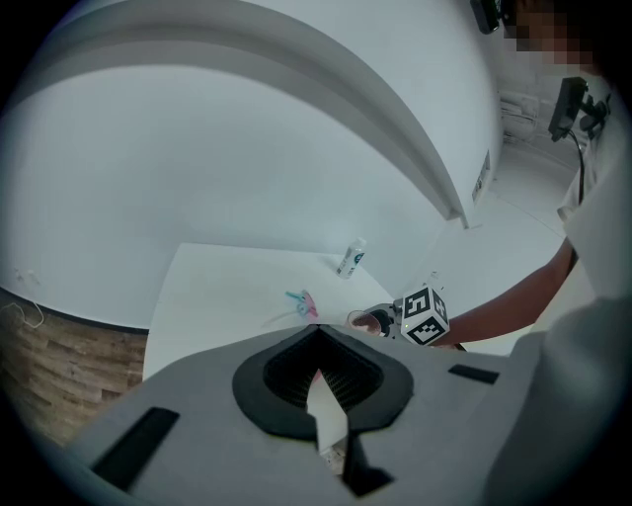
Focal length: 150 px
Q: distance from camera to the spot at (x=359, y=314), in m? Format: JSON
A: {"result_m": 0.326}
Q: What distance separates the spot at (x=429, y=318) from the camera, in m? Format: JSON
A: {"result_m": 0.188}
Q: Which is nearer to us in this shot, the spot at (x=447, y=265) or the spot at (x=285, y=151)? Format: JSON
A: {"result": "spot at (x=285, y=151)"}
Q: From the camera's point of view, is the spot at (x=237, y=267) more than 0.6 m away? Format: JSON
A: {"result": false}
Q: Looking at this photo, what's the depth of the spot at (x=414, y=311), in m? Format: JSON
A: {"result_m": 0.217}
